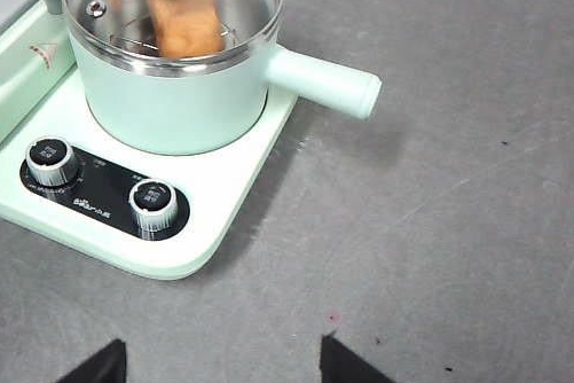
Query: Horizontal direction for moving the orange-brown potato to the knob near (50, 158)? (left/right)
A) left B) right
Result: A
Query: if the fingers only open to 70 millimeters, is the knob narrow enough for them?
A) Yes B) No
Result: A
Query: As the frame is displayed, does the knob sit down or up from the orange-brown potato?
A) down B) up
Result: A
